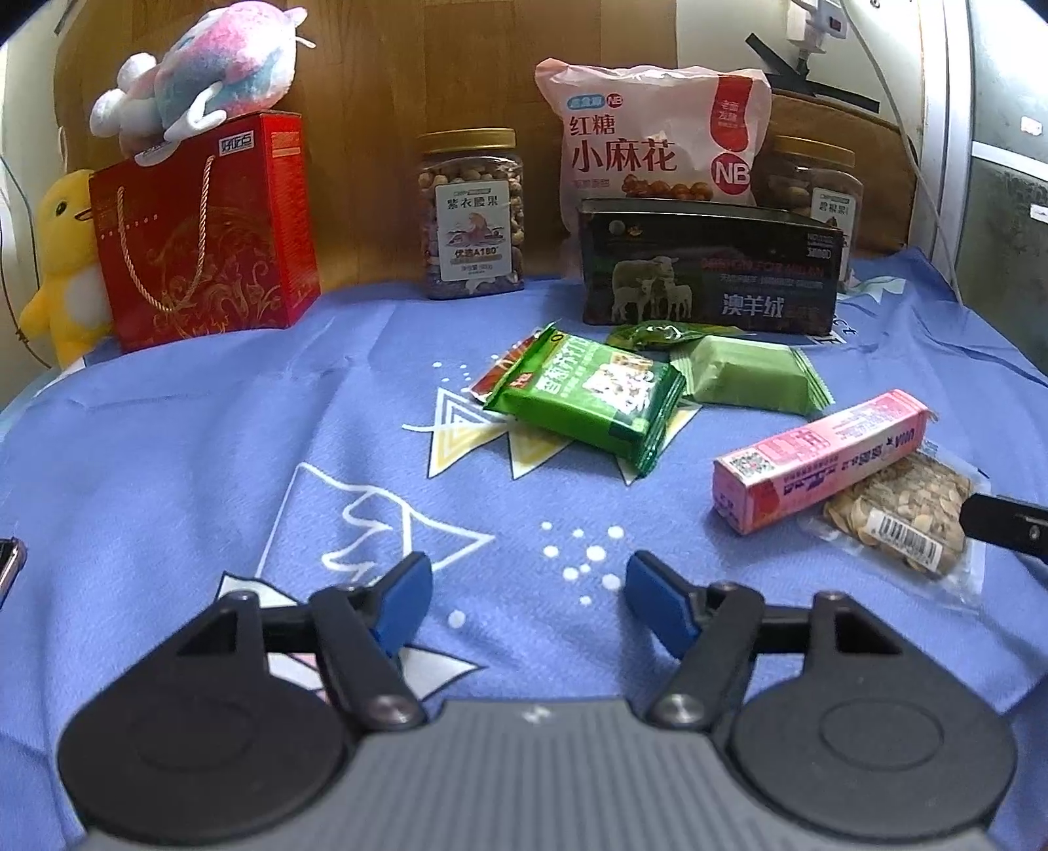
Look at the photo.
**Question:** What's the z-distance of the dark box at pixel (x=682, y=261) from the camera, in centimeters?
**Answer:** 31.5

**Question:** would the green cracker pack at pixel (x=613, y=400) be more than 18 cm across
**Answer:** no

**Question:** How far is the red gift bag at pixel (x=202, y=226) from where the picture was taken, in centimeters?
**Answer:** 30.6

